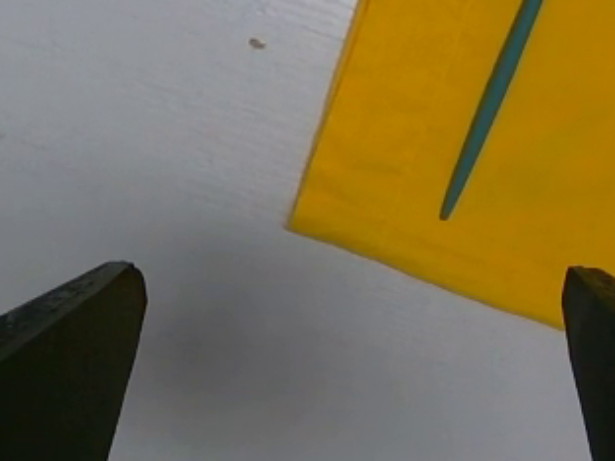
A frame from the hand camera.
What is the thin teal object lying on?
The thin teal object is lying on a yellow cloth.

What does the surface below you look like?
It is a flat, plain surface in white or pale grey, with a small brownish mark on it.

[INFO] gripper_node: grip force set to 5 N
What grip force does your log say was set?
The log says the grip force was set to 5 N.

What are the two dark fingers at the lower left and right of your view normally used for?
They are normally used for gripping and picking up objects.

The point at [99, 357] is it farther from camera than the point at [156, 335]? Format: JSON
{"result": false}

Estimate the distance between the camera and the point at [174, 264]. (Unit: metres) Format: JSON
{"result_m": 0.353}

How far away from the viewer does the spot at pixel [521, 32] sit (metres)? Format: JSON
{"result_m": 0.325}

